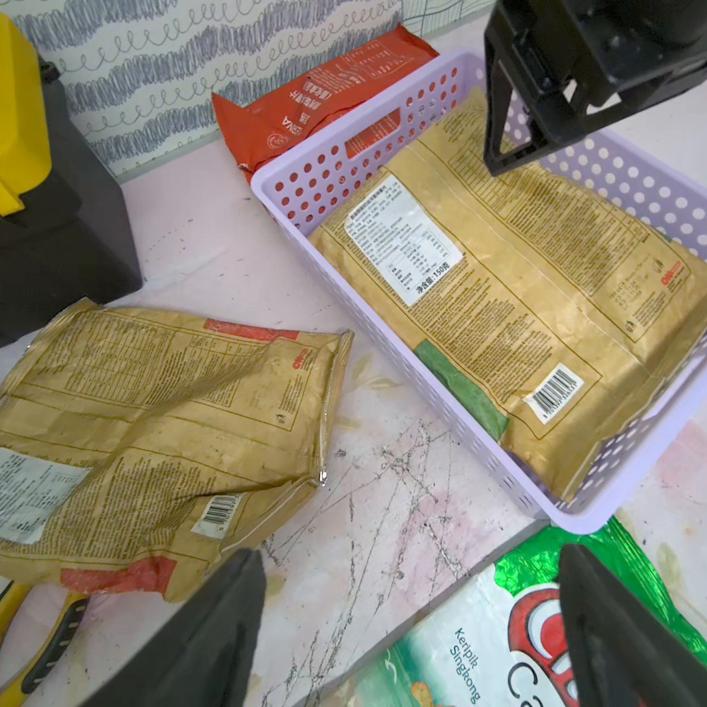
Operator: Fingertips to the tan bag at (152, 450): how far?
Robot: approximately 25.5cm
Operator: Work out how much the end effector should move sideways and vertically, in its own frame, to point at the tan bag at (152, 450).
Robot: left by 17.9cm, down by 9.8cm
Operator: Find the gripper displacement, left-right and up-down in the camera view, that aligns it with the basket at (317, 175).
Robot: left by 8.5cm, up by 5.3cm
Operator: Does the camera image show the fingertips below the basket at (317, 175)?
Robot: yes
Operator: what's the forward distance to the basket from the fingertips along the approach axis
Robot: approximately 32.6cm
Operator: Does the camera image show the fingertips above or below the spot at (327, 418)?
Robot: below
